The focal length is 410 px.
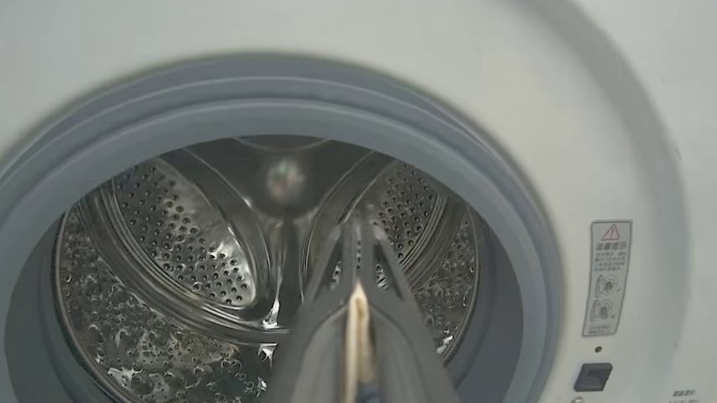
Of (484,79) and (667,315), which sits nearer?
(484,79)

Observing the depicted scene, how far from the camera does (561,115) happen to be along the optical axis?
19.7 centimetres

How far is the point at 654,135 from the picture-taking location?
20.3 cm

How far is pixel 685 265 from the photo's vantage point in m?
0.235

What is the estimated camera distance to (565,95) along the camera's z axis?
19.4 centimetres

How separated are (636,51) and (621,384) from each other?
214 millimetres

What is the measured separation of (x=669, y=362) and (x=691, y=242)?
0.270ft

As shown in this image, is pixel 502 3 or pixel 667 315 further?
pixel 667 315

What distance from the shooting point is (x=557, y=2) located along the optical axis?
0.169 meters

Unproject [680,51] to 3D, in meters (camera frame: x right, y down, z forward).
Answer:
(0.150, -0.069, 0.186)

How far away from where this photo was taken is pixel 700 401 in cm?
27.6

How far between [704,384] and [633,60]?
0.221 m

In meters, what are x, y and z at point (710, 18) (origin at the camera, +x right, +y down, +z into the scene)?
(0.163, -0.084, 0.181)

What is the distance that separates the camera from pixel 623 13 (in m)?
0.174

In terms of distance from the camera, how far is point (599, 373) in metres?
0.276

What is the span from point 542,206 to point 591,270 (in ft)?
0.184
